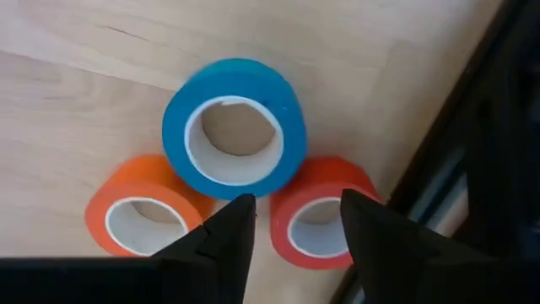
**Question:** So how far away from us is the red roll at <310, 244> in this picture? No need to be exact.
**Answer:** 6 in

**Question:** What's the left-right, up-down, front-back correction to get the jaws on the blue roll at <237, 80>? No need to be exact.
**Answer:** left: 1 in; up: 2 in; forward: 0 in

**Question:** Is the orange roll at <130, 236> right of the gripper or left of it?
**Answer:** left

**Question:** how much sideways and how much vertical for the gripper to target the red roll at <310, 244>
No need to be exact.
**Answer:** right: 0 in; down: 2 in

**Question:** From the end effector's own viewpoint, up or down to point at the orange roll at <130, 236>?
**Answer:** down

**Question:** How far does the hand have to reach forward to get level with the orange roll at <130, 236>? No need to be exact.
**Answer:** 1 in

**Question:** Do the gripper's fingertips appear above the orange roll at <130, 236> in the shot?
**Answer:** yes

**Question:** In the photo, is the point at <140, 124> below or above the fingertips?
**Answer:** above

